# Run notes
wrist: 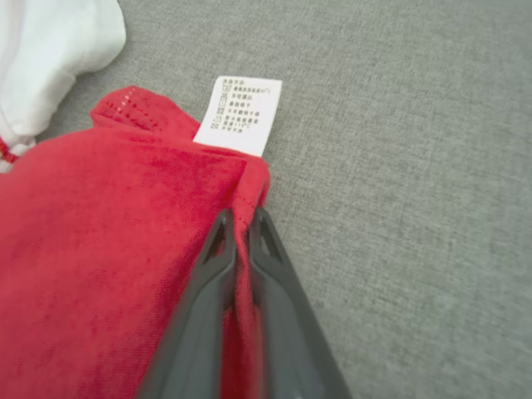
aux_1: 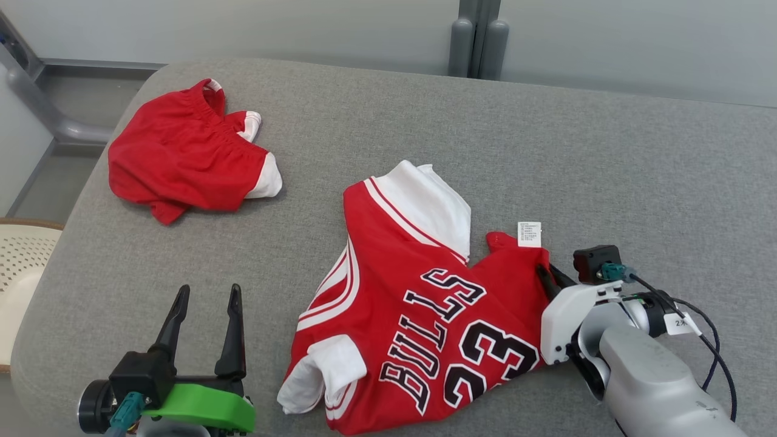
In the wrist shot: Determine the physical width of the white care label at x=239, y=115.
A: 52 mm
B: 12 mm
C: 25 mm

C

